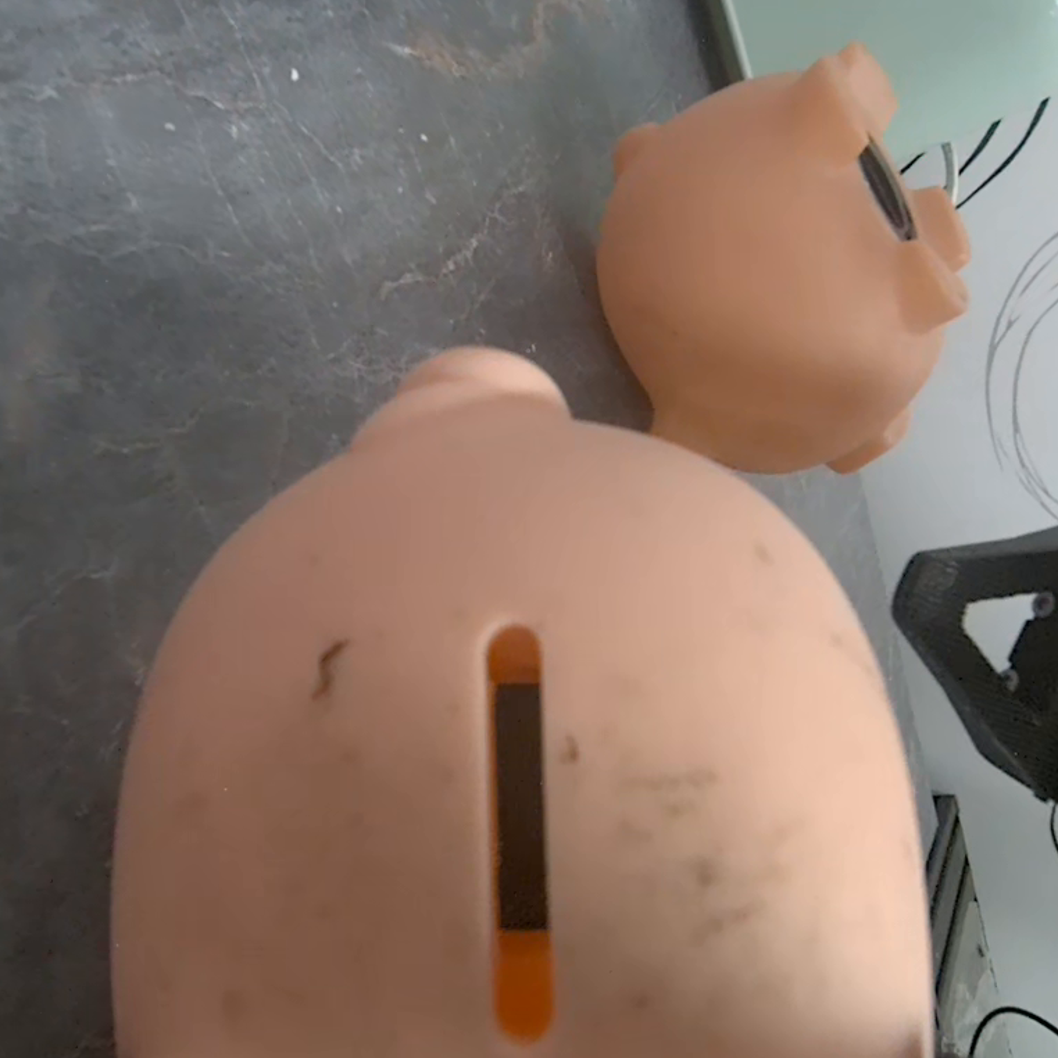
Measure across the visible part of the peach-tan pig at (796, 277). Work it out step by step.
Physical span ≈ 11.5 cm
Endpoints: (621, 351), (955, 210)
Span in pixels = √((955 − 621)² + (351 − 210)²) = 363 px
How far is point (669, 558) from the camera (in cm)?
9.2
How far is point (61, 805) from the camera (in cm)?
13.5
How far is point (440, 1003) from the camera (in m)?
0.078
